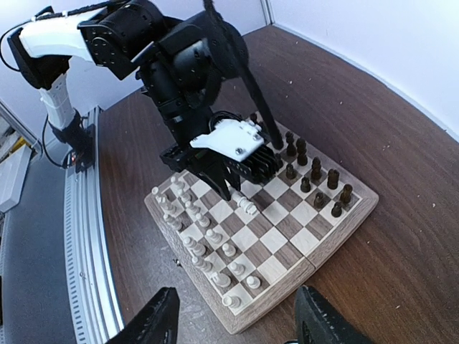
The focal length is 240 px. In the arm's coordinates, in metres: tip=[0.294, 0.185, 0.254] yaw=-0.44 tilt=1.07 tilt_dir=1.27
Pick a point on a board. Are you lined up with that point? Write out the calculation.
Board: at (282, 243)
Going straight down, the gripper lands at: (281, 317)
Offset right in the image ≈ 0.011 m
Offset up in the image ≈ 0.100 m
Image right, in the arm's axes = (cos(yaw), sin(yaw)) = (cos(-0.44), sin(-0.44)) = (0.905, -0.426)
Image up, in the arm's axes = (-sin(yaw), cos(yaw)) = (0.426, 0.905)
Move = offset right × image right + offset up × image up = 0.011 × (0.905, -0.426) + 0.100 × (0.426, 0.905) = (0.053, 0.086) m
Target = tip + move = (0.294, 0.185) + (0.053, 0.086) = (0.347, 0.271) m
Distance to move = √(0.053² + 0.086²) = 0.101 m
Lined up (within 0.02 m)? 0.101 ≥ 0.02, so no
